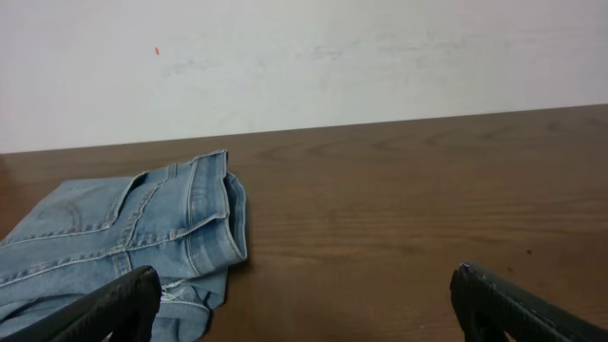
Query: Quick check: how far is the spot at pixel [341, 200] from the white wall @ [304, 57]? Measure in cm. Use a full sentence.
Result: Measured point to point, the spot at pixel [341, 200] and the white wall @ [304, 57] are 27.6 cm apart.
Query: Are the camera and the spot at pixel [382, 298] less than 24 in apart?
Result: yes
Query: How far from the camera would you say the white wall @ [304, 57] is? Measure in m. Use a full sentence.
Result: The camera is separated from the white wall @ [304, 57] by 0.538 m.
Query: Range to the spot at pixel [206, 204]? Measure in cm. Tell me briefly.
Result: The depth of the spot at pixel [206, 204] is 28.8 cm.
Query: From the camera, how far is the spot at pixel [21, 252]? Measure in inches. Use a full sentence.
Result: In this image, the depth of the spot at pixel [21, 252] is roughly 11.1 in.
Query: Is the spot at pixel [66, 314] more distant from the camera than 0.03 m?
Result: yes
